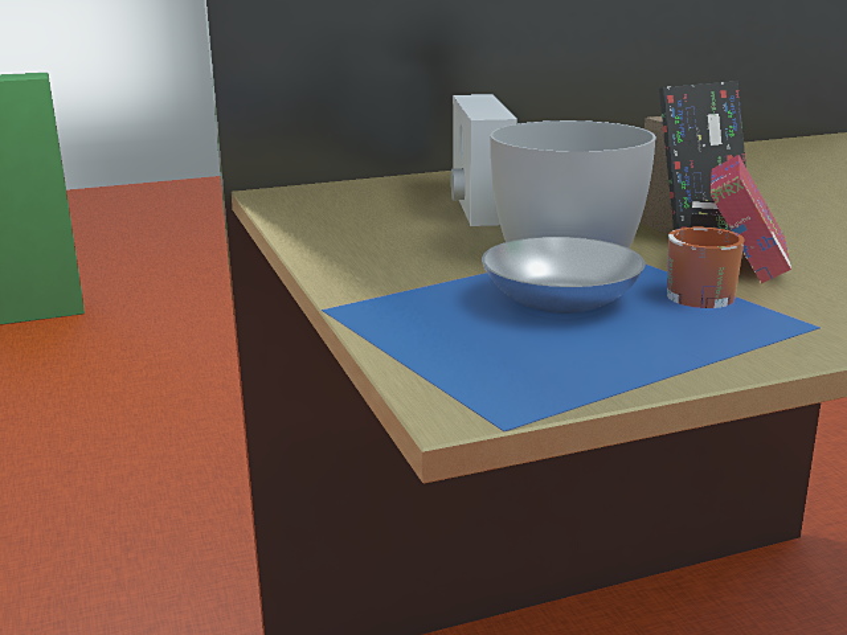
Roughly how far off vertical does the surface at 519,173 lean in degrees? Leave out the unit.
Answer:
3
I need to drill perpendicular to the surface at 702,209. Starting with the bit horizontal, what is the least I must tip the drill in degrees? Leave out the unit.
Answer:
88
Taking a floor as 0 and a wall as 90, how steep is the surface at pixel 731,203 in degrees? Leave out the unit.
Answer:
90
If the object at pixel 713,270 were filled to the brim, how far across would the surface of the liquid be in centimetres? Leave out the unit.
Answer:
6
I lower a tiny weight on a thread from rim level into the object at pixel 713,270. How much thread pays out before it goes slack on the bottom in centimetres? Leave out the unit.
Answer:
6
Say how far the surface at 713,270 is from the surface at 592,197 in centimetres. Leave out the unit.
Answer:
15
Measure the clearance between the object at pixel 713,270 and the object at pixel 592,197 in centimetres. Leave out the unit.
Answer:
8
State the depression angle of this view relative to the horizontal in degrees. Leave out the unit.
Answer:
21
